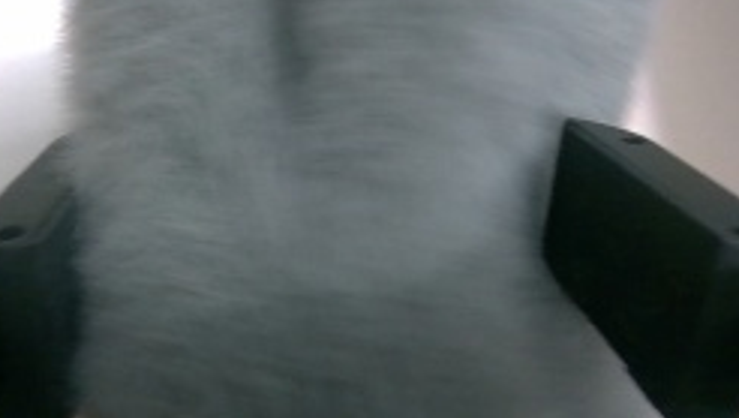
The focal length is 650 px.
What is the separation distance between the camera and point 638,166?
0.293ft

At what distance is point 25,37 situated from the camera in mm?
127

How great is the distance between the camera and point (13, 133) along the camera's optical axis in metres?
0.124

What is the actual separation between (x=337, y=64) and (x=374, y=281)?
30 millimetres

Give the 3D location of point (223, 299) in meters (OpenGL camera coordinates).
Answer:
(-0.019, -0.011, -0.082)

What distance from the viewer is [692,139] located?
0.202m

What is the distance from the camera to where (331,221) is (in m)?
0.086

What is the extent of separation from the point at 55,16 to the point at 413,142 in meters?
0.088

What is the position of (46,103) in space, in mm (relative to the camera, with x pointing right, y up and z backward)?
(-67, 22, -128)

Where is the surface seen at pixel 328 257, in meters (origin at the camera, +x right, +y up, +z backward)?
(-0.005, -0.006, -0.085)

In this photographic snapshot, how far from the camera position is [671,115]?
0.200m

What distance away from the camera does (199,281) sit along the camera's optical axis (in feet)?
0.267

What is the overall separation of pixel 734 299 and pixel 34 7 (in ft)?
0.434

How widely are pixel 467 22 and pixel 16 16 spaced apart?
0.308 feet

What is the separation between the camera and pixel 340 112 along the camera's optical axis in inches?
3.47

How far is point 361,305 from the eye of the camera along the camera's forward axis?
0.278 ft
